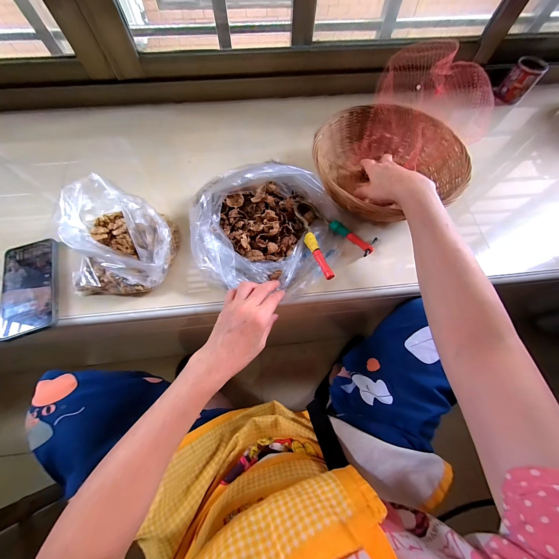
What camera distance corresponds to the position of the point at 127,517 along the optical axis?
0.747 feet

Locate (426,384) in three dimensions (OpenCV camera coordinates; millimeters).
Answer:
(217, 155, 347)

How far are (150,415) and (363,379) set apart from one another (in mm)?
325

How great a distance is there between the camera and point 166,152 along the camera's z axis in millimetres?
809

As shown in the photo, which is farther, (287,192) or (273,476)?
(287,192)

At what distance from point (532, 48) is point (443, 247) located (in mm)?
1052

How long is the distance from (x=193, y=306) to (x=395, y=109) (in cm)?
53.2

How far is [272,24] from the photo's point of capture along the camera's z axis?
0.546 meters

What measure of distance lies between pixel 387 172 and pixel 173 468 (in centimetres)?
54.8

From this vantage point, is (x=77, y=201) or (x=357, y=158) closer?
(x=77, y=201)

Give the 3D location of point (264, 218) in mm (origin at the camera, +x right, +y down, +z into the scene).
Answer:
(-25, -101, 389)

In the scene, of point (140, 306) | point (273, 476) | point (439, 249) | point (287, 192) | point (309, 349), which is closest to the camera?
point (439, 249)

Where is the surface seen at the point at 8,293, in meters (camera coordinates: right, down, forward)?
(-0.419, 0.022, 0.364)

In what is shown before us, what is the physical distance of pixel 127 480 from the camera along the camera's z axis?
8.99 inches

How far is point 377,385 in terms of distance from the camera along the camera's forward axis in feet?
1.259

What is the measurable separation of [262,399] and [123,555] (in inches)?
21.73

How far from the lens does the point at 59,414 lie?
1.038 feet

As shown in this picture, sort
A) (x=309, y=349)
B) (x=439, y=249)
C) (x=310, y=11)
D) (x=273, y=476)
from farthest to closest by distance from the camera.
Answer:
(x=309, y=349), (x=310, y=11), (x=273, y=476), (x=439, y=249)

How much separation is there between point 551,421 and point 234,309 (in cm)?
31.7

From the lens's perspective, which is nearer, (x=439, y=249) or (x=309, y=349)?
(x=439, y=249)

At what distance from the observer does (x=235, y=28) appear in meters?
0.549

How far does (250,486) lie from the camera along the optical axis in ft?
1.065

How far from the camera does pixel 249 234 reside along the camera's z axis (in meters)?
0.382
